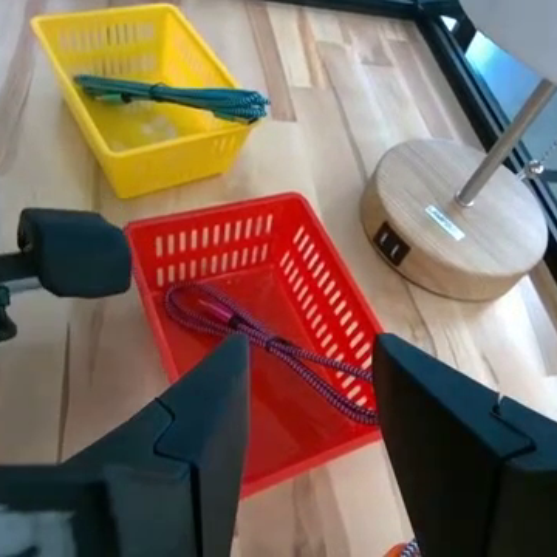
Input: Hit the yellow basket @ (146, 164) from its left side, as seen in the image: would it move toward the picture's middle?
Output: yes
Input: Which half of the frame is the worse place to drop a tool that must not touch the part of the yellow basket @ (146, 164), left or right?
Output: left
